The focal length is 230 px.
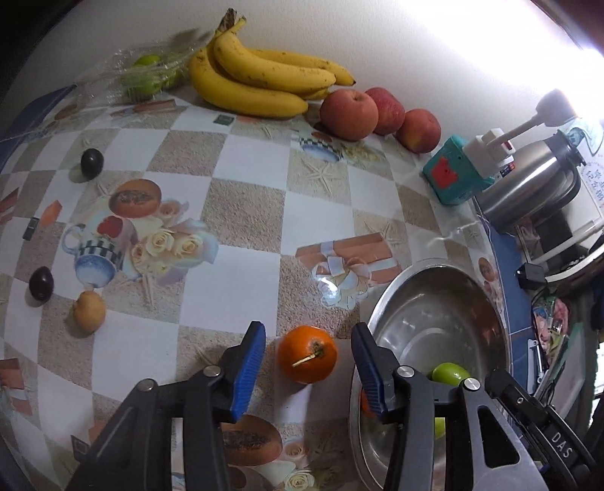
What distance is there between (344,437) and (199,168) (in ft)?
0.823

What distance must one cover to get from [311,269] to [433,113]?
404 mm

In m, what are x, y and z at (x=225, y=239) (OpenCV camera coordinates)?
(-0.060, -0.020, 0.165)

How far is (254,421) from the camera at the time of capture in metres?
0.125

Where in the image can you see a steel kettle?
(529, 188)

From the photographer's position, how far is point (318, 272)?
7.09 inches

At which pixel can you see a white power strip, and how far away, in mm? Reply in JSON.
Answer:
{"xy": [483, 155], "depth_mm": 193}

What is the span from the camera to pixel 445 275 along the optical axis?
0.197 metres

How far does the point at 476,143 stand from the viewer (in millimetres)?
193

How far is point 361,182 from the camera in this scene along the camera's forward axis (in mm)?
237

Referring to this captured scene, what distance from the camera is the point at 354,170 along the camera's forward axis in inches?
9.49

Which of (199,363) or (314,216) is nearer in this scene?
(199,363)

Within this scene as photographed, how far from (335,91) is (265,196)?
0.172m

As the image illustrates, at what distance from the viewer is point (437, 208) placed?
11.02 inches

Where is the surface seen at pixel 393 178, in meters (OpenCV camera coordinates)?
(0.110, -0.111, 0.264)

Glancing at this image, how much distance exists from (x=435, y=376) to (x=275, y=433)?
142 mm

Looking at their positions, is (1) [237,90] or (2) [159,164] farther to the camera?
(1) [237,90]

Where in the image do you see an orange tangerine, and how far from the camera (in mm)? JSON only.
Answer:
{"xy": [307, 354], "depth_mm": 123}

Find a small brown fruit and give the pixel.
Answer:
[89,311]

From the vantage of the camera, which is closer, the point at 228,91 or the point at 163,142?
the point at 163,142

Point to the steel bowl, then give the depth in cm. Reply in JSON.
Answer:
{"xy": [396, 295], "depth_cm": 16.6}

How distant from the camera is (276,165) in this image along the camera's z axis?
206mm
